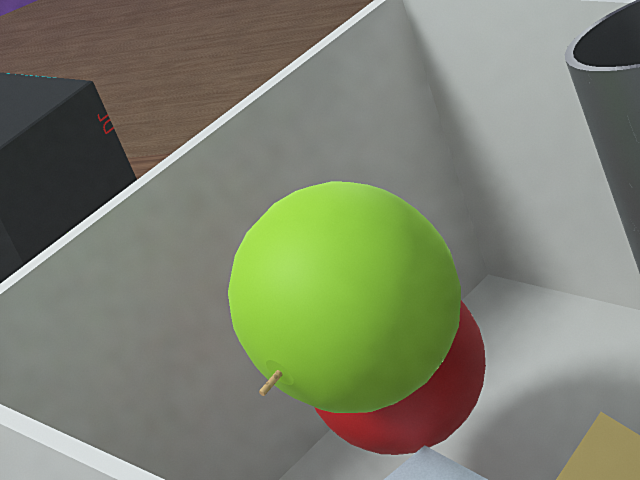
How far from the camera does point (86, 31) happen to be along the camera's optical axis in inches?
144.08

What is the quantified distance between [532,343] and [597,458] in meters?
0.28

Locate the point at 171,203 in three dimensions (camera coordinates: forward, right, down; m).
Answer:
(0.588, -0.062, -0.015)

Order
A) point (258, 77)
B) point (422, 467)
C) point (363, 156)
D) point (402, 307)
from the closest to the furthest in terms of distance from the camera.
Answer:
point (402, 307)
point (422, 467)
point (363, 156)
point (258, 77)

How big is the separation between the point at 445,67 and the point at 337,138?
0.218ft

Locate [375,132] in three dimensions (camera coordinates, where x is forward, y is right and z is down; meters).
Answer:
(0.667, 0.026, -0.051)

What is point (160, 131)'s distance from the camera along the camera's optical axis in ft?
9.83

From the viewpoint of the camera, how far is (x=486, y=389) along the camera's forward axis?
2.191 feet

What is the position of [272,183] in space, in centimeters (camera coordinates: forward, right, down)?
(62.7, -2.1, -2.5)

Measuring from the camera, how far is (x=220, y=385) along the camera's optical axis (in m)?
0.62

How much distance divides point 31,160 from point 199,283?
8.8 centimetres

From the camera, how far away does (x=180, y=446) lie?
24.19 inches

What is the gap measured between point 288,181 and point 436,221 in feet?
0.35

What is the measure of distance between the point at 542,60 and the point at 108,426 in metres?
0.25

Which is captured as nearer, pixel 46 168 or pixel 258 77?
pixel 46 168

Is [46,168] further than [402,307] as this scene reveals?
Yes

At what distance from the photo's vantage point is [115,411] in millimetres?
586

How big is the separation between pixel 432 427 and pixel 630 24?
0.17 meters

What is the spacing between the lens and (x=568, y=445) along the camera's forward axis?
618mm

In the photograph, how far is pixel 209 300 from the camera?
61.2 cm

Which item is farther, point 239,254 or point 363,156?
point 363,156

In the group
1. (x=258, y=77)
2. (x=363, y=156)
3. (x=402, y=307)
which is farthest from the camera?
(x=258, y=77)

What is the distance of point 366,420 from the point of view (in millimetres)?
547
